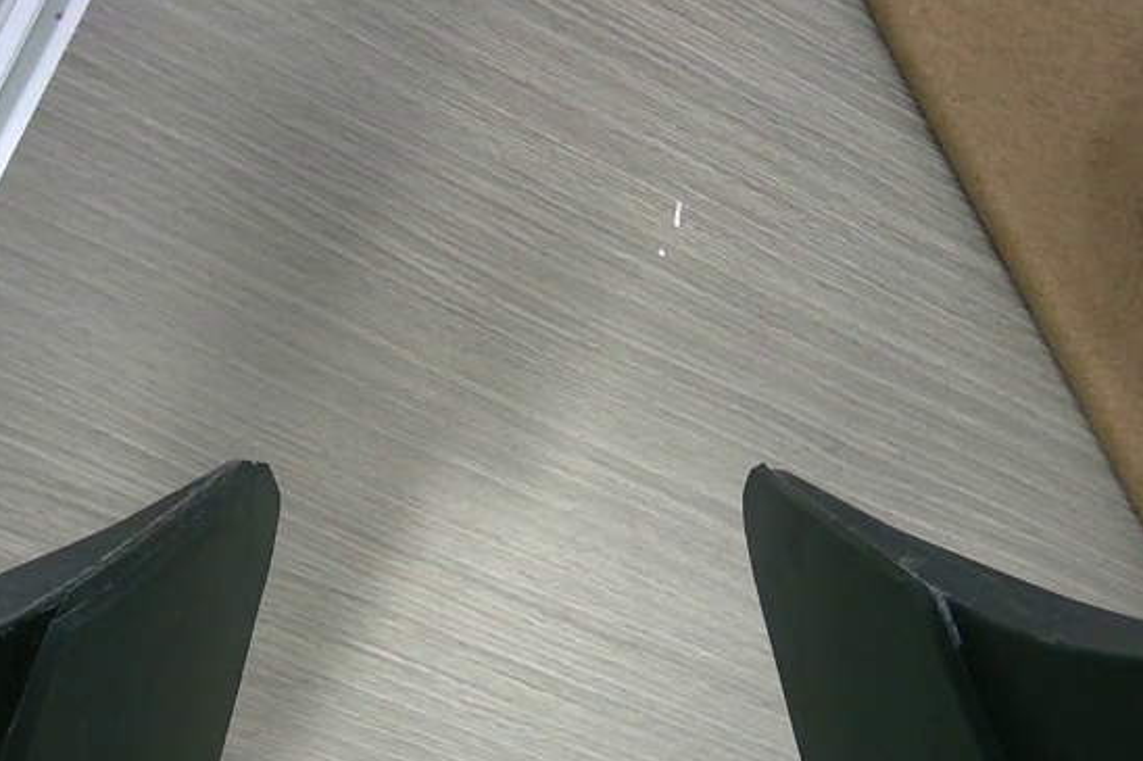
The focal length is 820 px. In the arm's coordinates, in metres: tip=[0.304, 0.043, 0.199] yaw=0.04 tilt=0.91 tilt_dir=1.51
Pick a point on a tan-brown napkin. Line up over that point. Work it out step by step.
Tan-brown napkin: at (1033, 3)
Spot straight below the gripper: (456, 437)
Gap right in the image ~ 0.253 m
Gap up in the image ~ 0.188 m
Image right, in the arm's axes = (cos(yaw), sin(yaw)) = (cos(0.04), sin(0.04)) = (0.999, 0.040)
Image up, in the arm's axes = (-sin(yaw), cos(yaw)) = (-0.040, 0.999)
Move = gap right * image right + gap up * image up = 0.253 * (0.999, 0.040) + 0.188 * (-0.040, 0.999) = (0.245, 0.198) m
Goal = tip + move = (0.304, 0.043) + (0.245, 0.198) = (0.549, 0.241) m
Length of the move = sqrt(0.245**2 + 0.198**2) = 0.315 m
Already lined up (within 0.02 m)? 0.315 >= 0.02, so no
